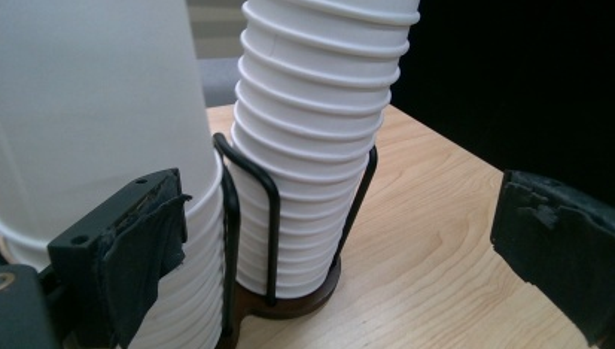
Operator: Checking: how far is the surface at column 121, row 120 from the surface at column 96, row 291?
Robot: 0.056 meters
Operator: Quick one: the surface at column 553, row 129 or the surface at column 201, row 27, which is farther out from the camera?
Robot: the surface at column 201, row 27
Operator: How far does the camera sit from the surface at column 329, row 252?
Robot: 0.237 meters
